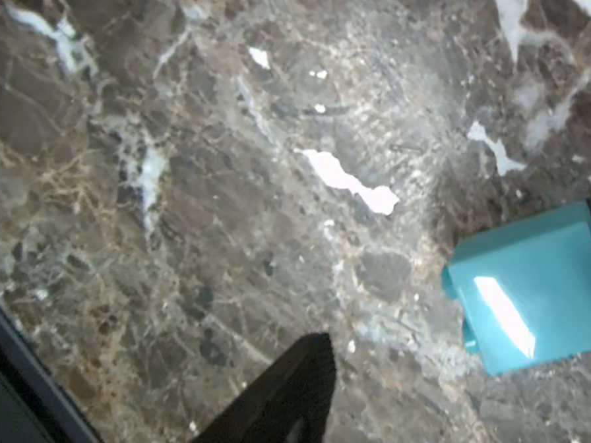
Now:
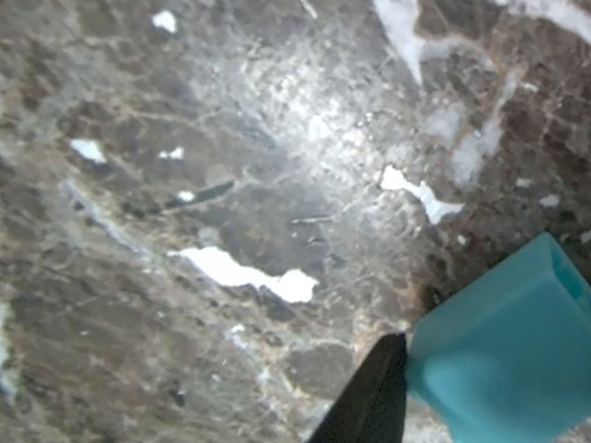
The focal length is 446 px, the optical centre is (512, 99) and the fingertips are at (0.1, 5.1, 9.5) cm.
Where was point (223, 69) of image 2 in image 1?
[373, 19]
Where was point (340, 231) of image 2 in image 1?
[427, 163]
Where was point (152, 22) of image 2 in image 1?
out of view
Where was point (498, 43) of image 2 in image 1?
[581, 45]
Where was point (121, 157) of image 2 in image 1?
[281, 68]
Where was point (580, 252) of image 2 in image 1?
out of view
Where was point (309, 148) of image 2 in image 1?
[420, 92]
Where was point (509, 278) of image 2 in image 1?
[545, 224]
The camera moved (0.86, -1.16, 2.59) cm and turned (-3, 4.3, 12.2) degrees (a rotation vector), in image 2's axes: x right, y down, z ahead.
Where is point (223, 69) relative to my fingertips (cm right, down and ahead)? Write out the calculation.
Same point in image 1: (373, 19)
Lens distortion: small
Without the rotation = (373, 19) rotated by (3, -4.3, -12.2) degrees = (317, 28)
Disparity in x = 317 - 223 = 94 px
Pixels from centre = 317 - 512 = -195 px
Depth = (focal length · move right - pixels from centre · move ahead) / disparity = (446 · 0.86 - (-195) · 2.59) / 94 = (383.56 - (-505.05)) / 94 = 888.61 / 94 = 9.5 cm
Right of the camera = (x - centre x) · depth / focal length = (223 - 512) · 9.5 / 446 = -6.2 cm
Down from the camera = (y - centre y) · depth / focal length = (69 - 99) · 9.5 / 446 = -0.6 cm
Offset = (right, down, depth) - fingertips = (-6.2, -0.6, 9.5) - (0.1, 5.1, 9.5) = (-6.3, -5.7, 0.0) cm
Between the fingers? no
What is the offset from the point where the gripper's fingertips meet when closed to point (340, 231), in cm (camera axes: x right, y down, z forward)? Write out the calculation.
Same point in image 1: (427, 163)
Lens distortion: small
Without the rotation = (427, 163) rotated by (3, -4.3, -12.2) degrees = (406, 161)
Disparity in y = 161 - 231 = -70 px
Pixels from centre = 161 - 99 = 62 px
Depth = (focal length · move down - pixels from centre · move ahead) / disparity = (446 · (-1.16) - 62 · 2.59) / (-70) = (-517.36 - 160.58) / (-70) = -677.94 / (-70) = 9.7 cm
Right of the camera ≈ -3.7 cm
Down from the camera ≈ 2.7 cm
Offset = (right, down, depth) - fingertips = (-3.7, 2.7, 9.7) - (0.1, 5.1, 9.5) = (-3.8, -2.4, 0.2) cm
Between the fingers? no
